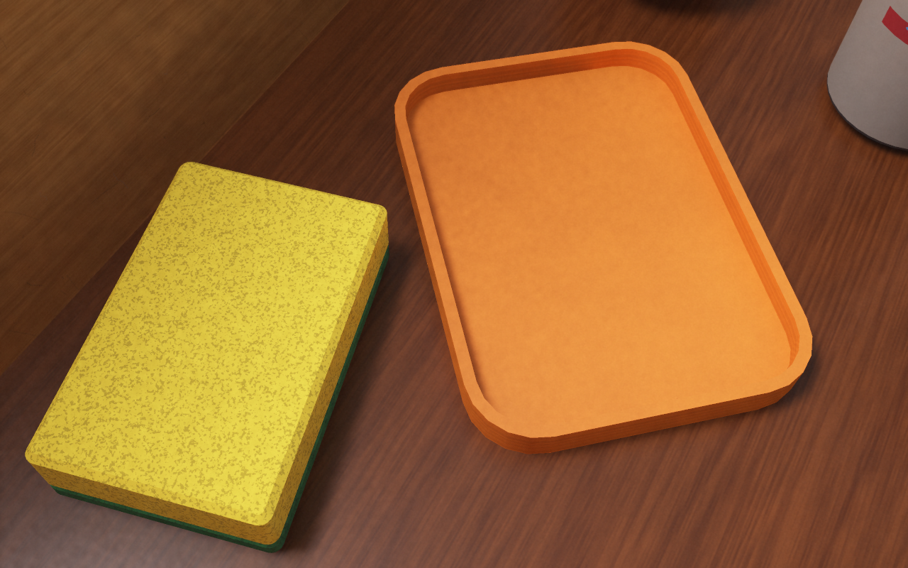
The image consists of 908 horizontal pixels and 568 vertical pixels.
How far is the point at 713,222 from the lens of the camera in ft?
1.017

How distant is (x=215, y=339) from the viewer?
0.843 feet

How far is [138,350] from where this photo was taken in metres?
0.255

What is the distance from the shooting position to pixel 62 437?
0.241 meters

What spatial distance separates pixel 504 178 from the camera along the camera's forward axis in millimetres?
317

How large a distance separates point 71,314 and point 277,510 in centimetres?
10.0

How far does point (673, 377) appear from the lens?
0.916 feet

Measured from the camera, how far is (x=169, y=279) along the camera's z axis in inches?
10.51

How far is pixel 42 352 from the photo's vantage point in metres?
0.282

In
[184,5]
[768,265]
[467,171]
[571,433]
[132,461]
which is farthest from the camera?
[184,5]

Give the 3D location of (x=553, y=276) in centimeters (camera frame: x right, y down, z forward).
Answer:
(3.1, -0.2, 29.7)

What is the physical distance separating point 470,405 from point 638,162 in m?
0.109

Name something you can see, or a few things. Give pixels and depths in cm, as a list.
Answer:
- tray (592, 248): 30.3 cm

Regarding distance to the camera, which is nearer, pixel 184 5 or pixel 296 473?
pixel 296 473

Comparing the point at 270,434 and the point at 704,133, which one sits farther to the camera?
the point at 704,133

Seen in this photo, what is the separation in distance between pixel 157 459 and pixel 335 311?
0.060 meters

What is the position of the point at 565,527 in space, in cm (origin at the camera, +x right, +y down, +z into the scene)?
(3.0, 6.5, 25.8)

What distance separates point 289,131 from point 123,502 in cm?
14.0
